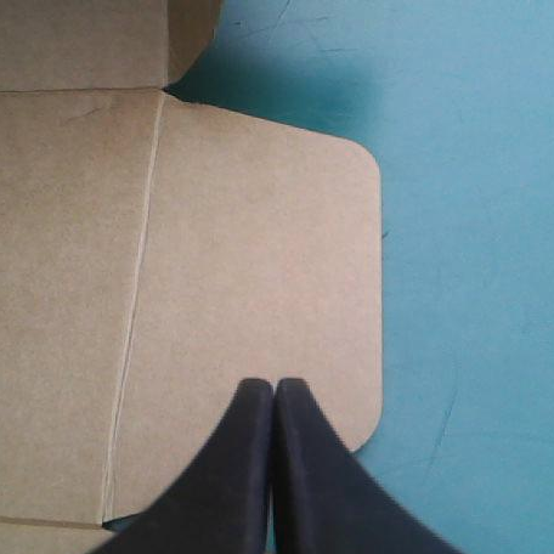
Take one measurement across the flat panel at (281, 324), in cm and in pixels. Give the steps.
Actual span ≈ 9.9 cm
Endpoints: (137, 305), (379, 337)
Span in the image = √((379 − 137)² + (337 − 305)²) = 244 px
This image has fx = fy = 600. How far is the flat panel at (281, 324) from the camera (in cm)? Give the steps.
Depth = focal length × actual span ÷ span in the image = 600 × 9.9 ÷ 244 = 24.3 cm
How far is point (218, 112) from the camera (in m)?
0.282
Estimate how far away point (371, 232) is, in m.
0.253
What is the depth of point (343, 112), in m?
0.281
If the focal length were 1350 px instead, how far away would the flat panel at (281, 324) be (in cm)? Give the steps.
Depth = focal length × actual span ÷ span in the image = 1350 × 9.9 ÷ 244 = 54.8 cm
